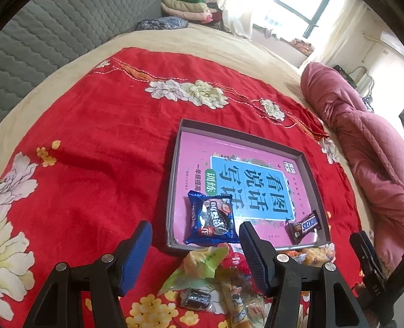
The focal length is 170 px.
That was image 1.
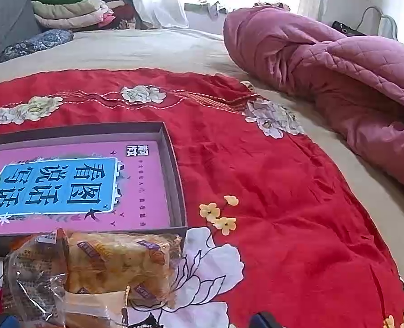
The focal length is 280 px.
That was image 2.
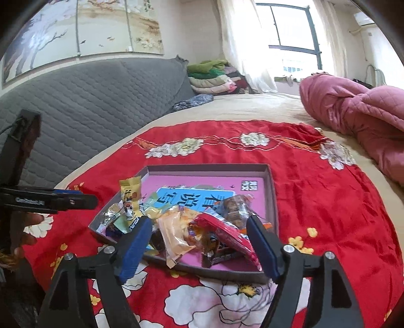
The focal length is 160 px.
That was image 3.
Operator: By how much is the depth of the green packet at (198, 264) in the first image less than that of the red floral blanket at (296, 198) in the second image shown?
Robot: 20.9 cm.
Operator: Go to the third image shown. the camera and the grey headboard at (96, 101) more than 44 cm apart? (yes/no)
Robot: Yes.
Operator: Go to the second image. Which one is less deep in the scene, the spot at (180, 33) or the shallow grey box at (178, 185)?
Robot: The shallow grey box at (178, 185).
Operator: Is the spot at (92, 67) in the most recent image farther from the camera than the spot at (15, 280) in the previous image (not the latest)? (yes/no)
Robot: Yes.
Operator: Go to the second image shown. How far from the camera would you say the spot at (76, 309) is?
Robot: About 15.5 cm.
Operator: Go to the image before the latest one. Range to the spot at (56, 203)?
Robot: About 27.1 cm.
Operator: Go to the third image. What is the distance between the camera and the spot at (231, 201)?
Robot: About 21.6 cm.
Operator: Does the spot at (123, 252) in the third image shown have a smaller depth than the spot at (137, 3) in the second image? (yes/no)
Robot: Yes.
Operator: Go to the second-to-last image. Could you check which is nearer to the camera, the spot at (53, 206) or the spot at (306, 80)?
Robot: The spot at (53, 206).
